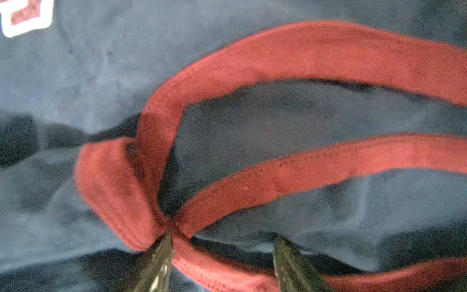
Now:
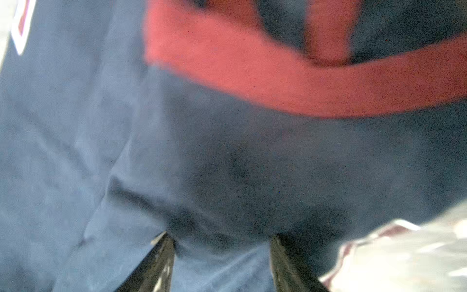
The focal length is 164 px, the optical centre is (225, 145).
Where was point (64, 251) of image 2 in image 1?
out of view
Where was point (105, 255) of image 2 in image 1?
out of view
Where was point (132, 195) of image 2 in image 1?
out of view
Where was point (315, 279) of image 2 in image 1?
on the gripper
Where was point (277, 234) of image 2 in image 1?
moved
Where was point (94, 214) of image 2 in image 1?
out of view
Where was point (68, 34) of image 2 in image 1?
out of view
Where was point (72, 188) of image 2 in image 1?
out of view
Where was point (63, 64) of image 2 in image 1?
out of view
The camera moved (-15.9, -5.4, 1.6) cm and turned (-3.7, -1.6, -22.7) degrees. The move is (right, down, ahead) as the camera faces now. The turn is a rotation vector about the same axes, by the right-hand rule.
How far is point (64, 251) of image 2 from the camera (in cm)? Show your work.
In image 1: out of view, so can't triangulate
Depth ≈ 12.3 cm
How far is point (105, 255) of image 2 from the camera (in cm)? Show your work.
In image 1: out of view, so can't triangulate
Depth ≈ 11.1 cm
